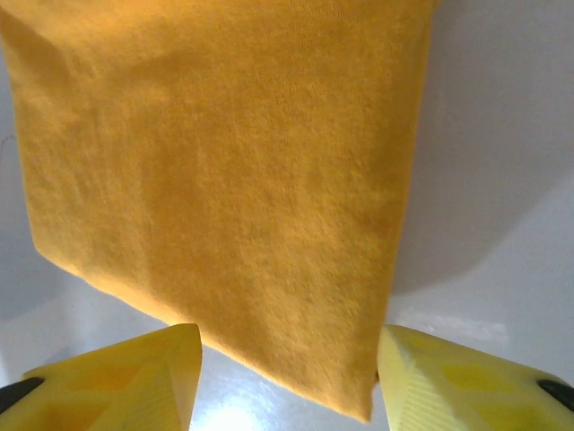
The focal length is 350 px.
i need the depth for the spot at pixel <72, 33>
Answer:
About 155mm from the camera.
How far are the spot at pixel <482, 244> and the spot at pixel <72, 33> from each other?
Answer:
I get 192mm.
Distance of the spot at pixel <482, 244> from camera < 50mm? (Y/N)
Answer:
N
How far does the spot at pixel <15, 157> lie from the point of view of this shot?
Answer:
The camera is 242mm from the spot at pixel <15, 157>.
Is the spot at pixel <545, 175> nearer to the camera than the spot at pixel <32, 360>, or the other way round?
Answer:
the spot at pixel <545, 175>
